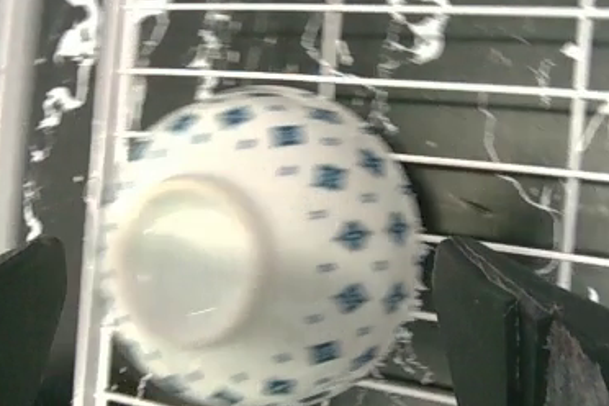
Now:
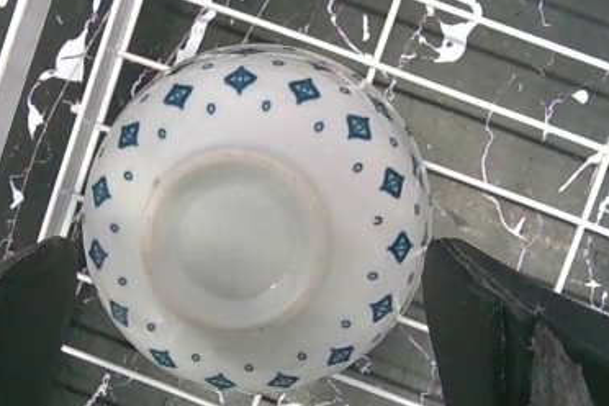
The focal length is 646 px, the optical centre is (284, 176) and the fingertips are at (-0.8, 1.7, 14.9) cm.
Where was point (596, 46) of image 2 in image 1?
out of view
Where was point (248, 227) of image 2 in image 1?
[200, 243]
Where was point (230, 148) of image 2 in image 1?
[171, 179]
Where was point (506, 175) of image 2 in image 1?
[517, 151]
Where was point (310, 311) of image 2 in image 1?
[267, 312]
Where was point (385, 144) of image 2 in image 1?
[320, 145]
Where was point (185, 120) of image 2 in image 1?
[145, 167]
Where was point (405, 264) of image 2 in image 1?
[367, 252]
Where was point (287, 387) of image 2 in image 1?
[293, 393]
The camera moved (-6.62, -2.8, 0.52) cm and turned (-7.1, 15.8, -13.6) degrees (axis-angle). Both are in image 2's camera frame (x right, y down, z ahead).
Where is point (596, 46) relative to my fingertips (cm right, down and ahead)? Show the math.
In image 1: out of view, so can't triangulate
Estimated depth ≈ 25.6 cm
Right of the camera = (x − centre x) × depth / focal length = (596 − 284) × 25.6 / 646 = 12.4 cm
Down from the camera = (y − centre y) × depth / focal length = (46 − 176) × 25.6 / 646 = -5.2 cm
Offset = (right, down, depth) − fingertips = (12.4, -5.2, 25.6) − (-0.8, 1.7, 14.9) = (13.2, -6.9, 10.7) cm
Between the fingers? no
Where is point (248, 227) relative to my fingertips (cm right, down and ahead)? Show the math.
In image 1: (200, 243)
Lens distortion: small
With the camera's turn undone = (200, 243) rotated by (7.1, -15.8, 13.6) degrees = (4, 120)
Disparity in x = 4 − 248 = -244 px
Pixels from centre = 4 − 284 = -280 px
Depth = (focal length × move right − pixels from centre × move ahead) / disparity = (646 × (-6.62) − (-280) × 0.52) / (-244) = (-4276.52 − (-145.6)) / (-244) = -4130.92 / (-244) = 16.9 cm
Right of the camera = (x − centre x) × depth / focal length = (248 − 284) × 16.9 / 646 = -0.9 cm
Down from the camera = (y − centre y) × depth / focal length = (227 − 176) × 16.9 / 646 = 1.3 cm
Offset = (right, down, depth) − fingertips = (-0.9, 1.3, 16.9) − (-0.8, 1.7, 14.9) = (-0.1, -0.4, 2.0) cm
Between the fingers? no
